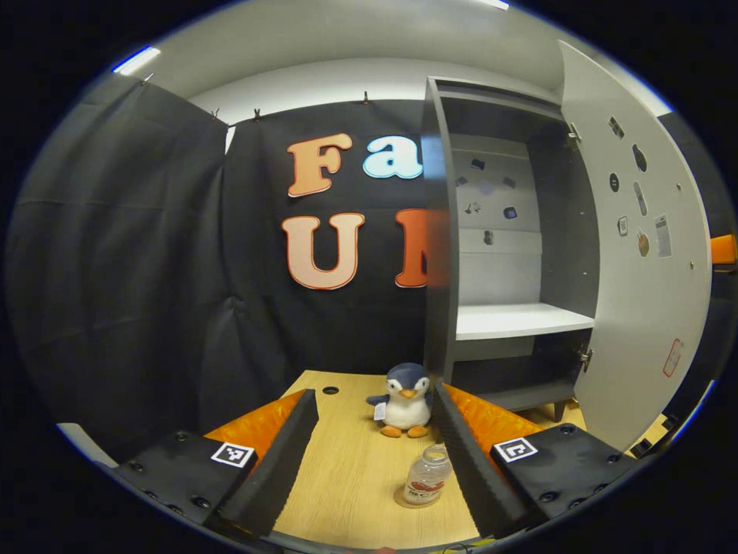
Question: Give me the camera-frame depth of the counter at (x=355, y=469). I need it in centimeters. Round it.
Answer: 41cm

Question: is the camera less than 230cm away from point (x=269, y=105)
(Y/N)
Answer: Y

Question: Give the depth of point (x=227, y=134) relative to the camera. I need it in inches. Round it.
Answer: 36in

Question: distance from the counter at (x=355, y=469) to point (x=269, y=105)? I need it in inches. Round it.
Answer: 68in

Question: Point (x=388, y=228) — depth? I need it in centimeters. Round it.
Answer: 86cm

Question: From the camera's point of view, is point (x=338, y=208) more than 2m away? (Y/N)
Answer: N

